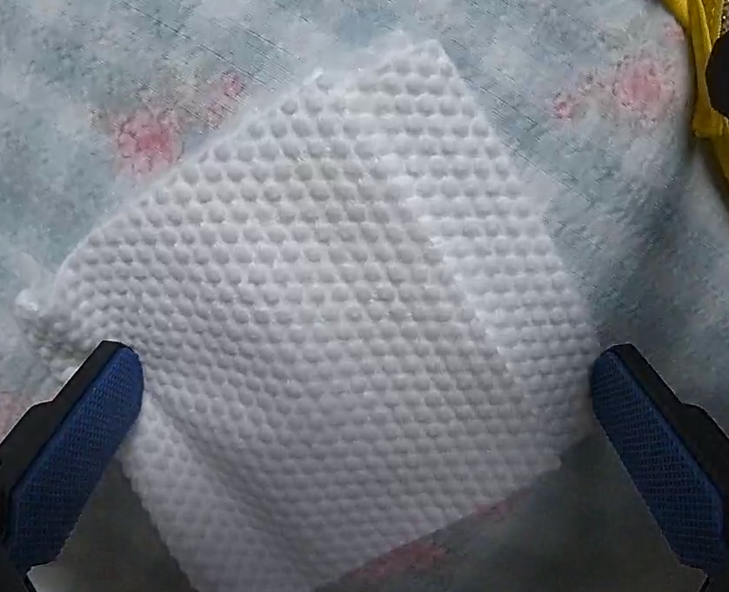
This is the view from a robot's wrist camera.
Q: How far is the white dimpled cloth at (317,289) from where the picture was taken?
A: around 0.100 m
Q: Tell me how far into the scene point (289,488) sits, measured from the camera.
A: around 0.112 m
Q: From this vantage point, how far off is point (3,309)?
A: around 0.102 m
Q: What depth would a depth sensor at the camera report for point (392,302)?
A: around 0.101 m
Q: How much distance separates the camera from point (509,217)?
A: around 0.097 m
